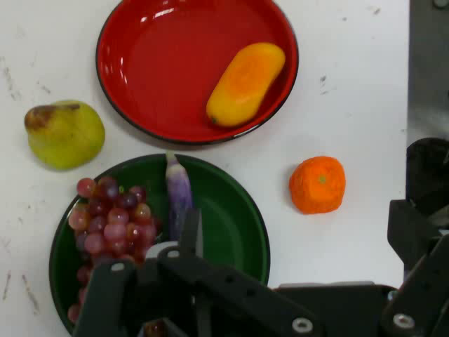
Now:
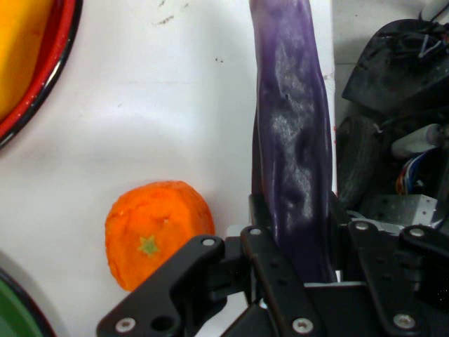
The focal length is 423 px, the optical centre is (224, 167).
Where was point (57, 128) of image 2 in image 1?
[265, 132]
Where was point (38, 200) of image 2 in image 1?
[251, 163]
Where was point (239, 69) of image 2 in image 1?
[359, 120]
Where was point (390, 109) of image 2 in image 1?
[419, 198]
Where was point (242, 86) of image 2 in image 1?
[360, 129]
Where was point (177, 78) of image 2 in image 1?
[327, 119]
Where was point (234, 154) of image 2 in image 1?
[353, 160]
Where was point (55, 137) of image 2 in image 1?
[264, 136]
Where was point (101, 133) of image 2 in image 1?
[286, 138]
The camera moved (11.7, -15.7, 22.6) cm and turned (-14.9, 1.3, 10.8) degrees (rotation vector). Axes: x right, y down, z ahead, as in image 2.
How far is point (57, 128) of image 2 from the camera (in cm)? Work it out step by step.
Match in image 1: (265, 132)
Lens distortion: small
With the camera's turn undone = (265, 132) rotated by (14.9, -1.3, -10.8) degrees = (239, 10)
Shift in x = 239 - 57 = 182 px
Pixels from centre = 239 - 224 = 15 px
Depth = (focal length * move right - pixels from centre * move ahead) / shift = (423 * 11.7 - 15 * 22.6) / 182 = (4949.1 - 339) / 182 = 4610.1 / 182 = 25.3 cm
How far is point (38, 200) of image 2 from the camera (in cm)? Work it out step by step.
Match in image 1: (251, 163)
Lens distortion: small
With the camera's turn undone = (251, 163) rotated by (14.9, -1.3, -10.8) degrees = (230, 47)
Shift in x = 230 - 38 = 192 px
Pixels from centre = 230 - 224 = 6 px
Depth = (focal length * move right - pixels from centre * move ahead) / shift = (423 * 11.7 - 6 * 22.6) / 192 = (4949.1 - 135.6) / 192 = 4813.5 / 192 = 25.1 cm
